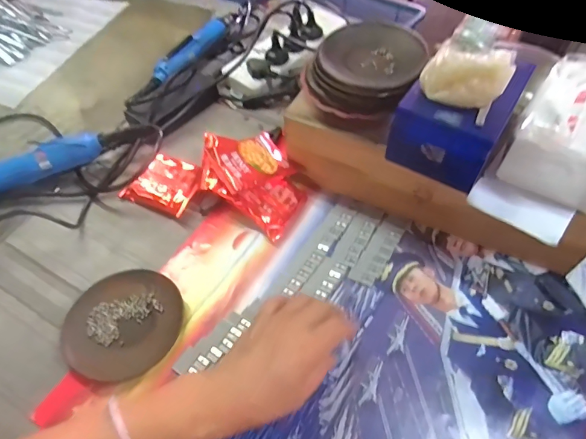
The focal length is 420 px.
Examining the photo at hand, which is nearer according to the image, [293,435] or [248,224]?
[293,435]

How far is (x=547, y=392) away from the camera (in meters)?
0.392

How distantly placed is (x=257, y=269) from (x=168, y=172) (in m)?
0.184

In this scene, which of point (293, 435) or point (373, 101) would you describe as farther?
point (373, 101)

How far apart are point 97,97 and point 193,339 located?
0.453 m

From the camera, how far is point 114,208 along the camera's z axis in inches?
20.98

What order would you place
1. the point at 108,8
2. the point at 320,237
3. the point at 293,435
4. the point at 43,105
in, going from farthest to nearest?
the point at 108,8 > the point at 43,105 > the point at 320,237 > the point at 293,435

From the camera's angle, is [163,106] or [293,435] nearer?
[293,435]

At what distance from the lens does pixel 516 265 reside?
0.472 m

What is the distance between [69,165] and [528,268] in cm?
56.8

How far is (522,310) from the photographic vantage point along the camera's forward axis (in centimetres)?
44.1

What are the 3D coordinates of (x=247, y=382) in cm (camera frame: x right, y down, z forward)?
(-3.4, 12.2, 31.8)

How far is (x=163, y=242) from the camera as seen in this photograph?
0.502 m

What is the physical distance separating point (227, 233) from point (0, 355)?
0.848 ft

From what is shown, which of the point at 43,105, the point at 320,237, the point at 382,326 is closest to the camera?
the point at 382,326

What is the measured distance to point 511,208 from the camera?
40.6cm

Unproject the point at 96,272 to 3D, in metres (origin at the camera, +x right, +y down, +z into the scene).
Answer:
(-0.221, 0.060, 0.478)

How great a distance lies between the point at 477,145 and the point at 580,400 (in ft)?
0.834

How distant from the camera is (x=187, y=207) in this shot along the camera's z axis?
52.3 cm

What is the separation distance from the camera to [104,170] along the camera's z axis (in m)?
0.585

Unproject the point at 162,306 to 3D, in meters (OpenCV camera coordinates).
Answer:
(-0.137, 0.092, 0.445)

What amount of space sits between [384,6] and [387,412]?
3.168 feet

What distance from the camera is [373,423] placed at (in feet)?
1.245
